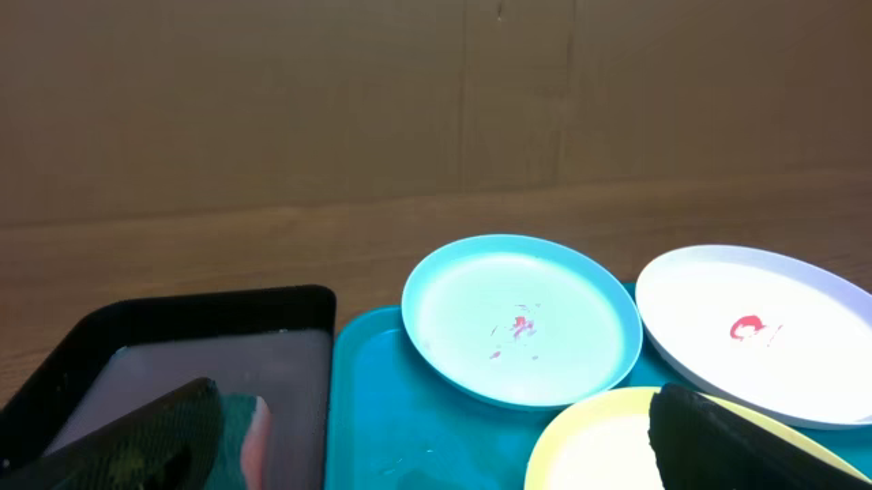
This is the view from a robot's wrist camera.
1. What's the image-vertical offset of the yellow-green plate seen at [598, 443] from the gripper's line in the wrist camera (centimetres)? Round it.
15cm down.
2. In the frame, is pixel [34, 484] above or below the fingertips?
Below.
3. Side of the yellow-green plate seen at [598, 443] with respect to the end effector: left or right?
Right.
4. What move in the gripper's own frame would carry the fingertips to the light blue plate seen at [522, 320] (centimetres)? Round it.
7cm right, then 14cm down, then 23cm forward.
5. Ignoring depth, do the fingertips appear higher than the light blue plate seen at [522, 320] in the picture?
No.
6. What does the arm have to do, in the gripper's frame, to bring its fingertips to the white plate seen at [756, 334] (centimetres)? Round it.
25cm right, then 14cm down, then 21cm forward.
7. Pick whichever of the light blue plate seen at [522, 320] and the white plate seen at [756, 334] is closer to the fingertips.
The light blue plate.
